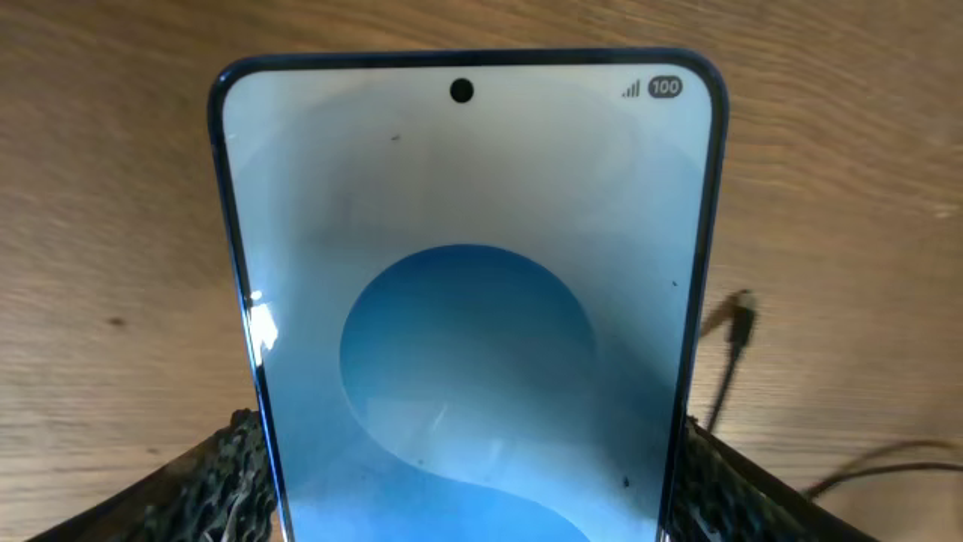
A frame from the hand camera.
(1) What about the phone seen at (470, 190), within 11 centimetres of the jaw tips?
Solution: yes
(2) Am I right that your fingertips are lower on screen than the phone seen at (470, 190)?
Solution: yes
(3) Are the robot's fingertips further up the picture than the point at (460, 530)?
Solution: yes
